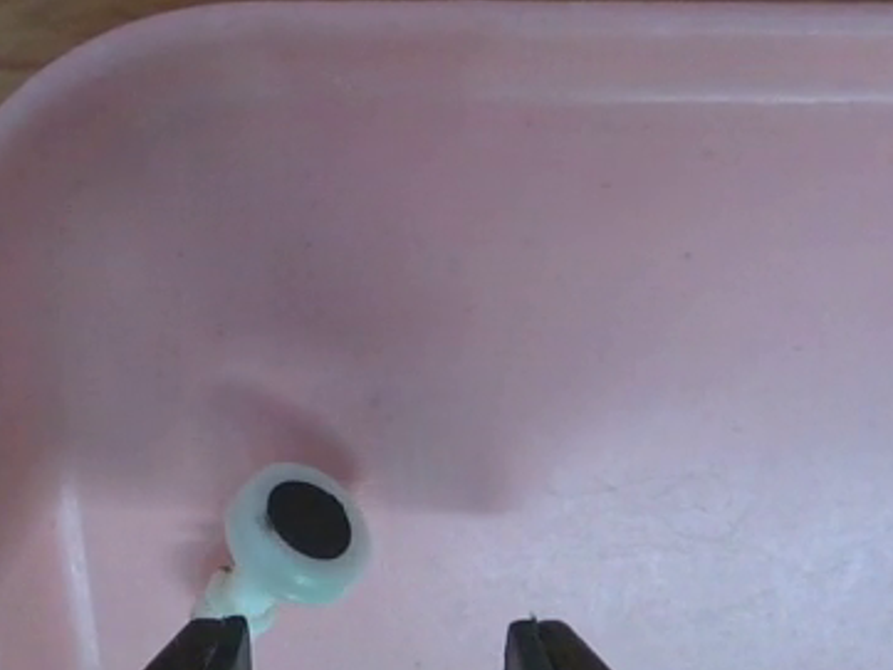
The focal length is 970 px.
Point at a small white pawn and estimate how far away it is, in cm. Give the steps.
Location: (298, 537)
Edges: (225, 532), (356, 575)
Size in the image = √((356 − 225)² + (575 − 532)²) = 138 px
Real size ≈ 1.5 cm
Distance = focal length × real size ÷ size in the image = 970 × 1.5 ÷ 138 = 10.5 cm
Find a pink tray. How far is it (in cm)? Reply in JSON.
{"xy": [726, 337], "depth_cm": 10.1}
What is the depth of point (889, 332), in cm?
10.0
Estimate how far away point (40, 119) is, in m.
0.09
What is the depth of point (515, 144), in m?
0.09
